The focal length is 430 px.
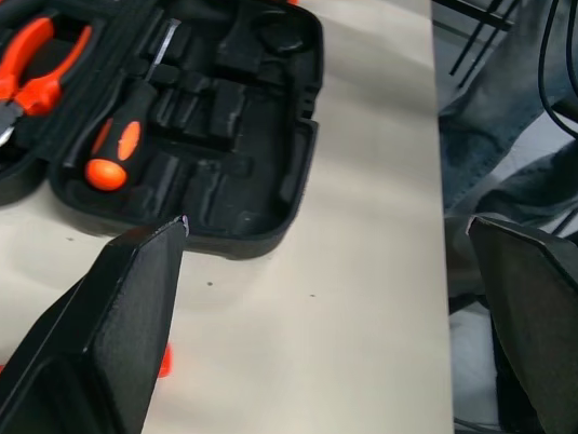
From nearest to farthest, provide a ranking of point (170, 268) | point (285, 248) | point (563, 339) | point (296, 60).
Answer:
point (563, 339)
point (170, 268)
point (285, 248)
point (296, 60)

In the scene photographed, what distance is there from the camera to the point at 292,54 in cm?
33.9

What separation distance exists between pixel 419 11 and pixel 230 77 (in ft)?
0.870

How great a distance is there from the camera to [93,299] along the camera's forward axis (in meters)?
0.066

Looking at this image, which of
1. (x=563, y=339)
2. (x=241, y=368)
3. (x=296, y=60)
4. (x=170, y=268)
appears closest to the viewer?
(x=563, y=339)

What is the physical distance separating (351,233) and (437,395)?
0.108 meters

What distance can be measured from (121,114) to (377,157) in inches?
7.22

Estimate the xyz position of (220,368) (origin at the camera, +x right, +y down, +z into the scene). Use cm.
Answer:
(-3.5, 7.8, 22.2)

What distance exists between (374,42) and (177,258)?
1.222 ft

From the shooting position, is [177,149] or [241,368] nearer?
[241,368]

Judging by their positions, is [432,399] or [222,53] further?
[222,53]

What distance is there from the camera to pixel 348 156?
0.321 metres

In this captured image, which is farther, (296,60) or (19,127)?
(296,60)

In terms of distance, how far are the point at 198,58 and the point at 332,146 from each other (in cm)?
11.8

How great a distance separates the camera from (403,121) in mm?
357

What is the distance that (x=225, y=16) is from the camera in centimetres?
34.9

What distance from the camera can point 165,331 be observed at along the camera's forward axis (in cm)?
8.9

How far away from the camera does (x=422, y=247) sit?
0.292 meters

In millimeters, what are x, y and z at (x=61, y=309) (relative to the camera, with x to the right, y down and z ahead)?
(-35, 14, 65)

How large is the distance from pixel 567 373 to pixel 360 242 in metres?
0.213

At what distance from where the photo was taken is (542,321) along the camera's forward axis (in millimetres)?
76

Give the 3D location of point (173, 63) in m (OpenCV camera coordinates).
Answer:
(-0.083, -0.110, 0.305)

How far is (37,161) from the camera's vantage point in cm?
23.1
